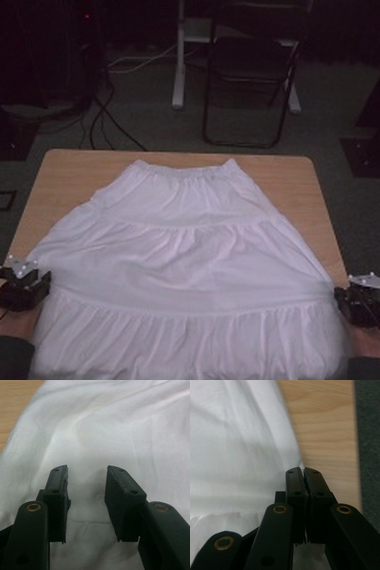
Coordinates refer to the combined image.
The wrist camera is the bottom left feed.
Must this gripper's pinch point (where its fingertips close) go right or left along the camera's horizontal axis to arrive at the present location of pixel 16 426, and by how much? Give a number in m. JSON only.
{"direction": "left", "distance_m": 0.059}

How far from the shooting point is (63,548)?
0.09 metres

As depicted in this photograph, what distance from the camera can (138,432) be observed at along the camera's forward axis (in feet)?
0.48

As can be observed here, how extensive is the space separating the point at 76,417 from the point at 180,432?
0.284 ft

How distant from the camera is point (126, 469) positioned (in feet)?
0.39

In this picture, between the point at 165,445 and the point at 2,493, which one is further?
the point at 165,445

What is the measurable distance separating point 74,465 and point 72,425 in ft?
0.13

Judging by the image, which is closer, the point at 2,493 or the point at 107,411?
the point at 2,493

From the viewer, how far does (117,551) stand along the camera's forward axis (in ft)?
0.30

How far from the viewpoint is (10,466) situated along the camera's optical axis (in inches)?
4.12

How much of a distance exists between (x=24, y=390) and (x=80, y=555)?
0.514ft

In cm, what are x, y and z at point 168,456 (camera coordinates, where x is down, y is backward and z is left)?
(-1.4, -13.9, -5.5)

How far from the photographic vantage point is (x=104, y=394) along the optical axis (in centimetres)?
16.0

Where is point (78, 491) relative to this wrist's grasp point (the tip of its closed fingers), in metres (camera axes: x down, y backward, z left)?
(0.003, 0.008, 0.004)

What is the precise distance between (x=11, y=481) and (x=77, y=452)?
4.9cm

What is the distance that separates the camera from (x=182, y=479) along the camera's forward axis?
132 millimetres

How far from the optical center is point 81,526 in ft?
0.31

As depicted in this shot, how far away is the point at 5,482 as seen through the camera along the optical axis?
0.10m

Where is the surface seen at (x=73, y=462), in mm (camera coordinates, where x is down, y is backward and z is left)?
(-8, -116, 15)

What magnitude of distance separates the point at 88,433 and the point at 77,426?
1.2 cm

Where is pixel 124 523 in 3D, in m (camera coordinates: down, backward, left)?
(0.022, -0.079, -0.013)

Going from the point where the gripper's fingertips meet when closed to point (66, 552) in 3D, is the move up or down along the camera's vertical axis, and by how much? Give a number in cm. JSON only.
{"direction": "down", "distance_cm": 3.4}

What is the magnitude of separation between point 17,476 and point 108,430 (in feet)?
0.26

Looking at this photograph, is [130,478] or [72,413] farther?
[72,413]

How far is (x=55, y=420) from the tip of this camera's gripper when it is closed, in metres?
0.06
